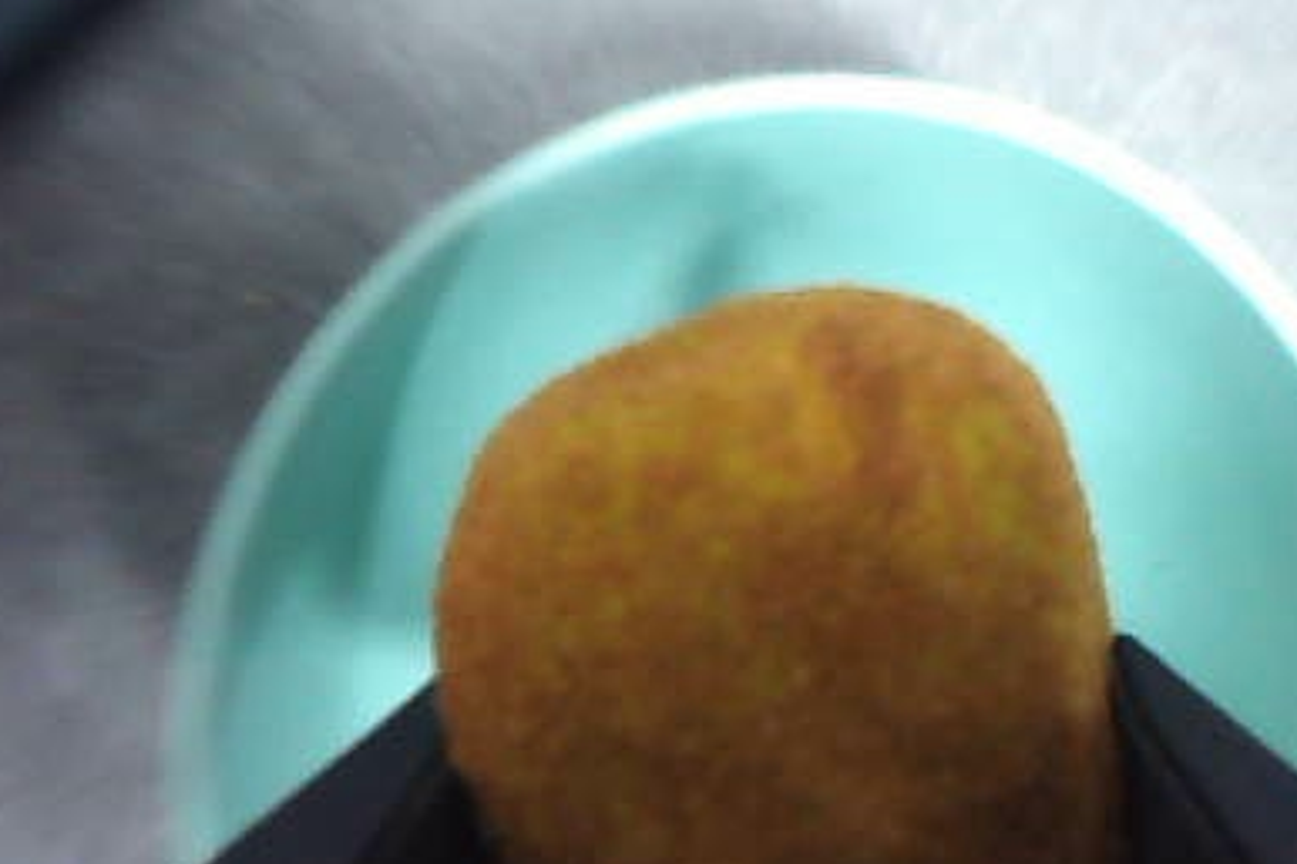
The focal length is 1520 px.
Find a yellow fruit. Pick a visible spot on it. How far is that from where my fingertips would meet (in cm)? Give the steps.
Where the fingertips would meet: pixel (821, 688), depth: about 12.3 cm
Yellow fruit: pixel (777, 630), depth: about 10.0 cm
Forward = object depth - fingertip depth = 10.0 - 12.3 = -2.3 cm
Right of the fingertips: about -0.3 cm
Down from the fingertips: about -0.9 cm
Straight-line distance = sqrt(forward^2 + right^2 + down^2) = sqrt((-2.3)^2 + (-0.3)^2 + (-0.9)^2) = 2.5 cm
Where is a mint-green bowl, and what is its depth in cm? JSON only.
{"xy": [1258, 536], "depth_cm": 17.2}
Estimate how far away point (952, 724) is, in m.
0.101
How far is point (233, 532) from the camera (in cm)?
13.9
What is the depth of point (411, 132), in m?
0.199
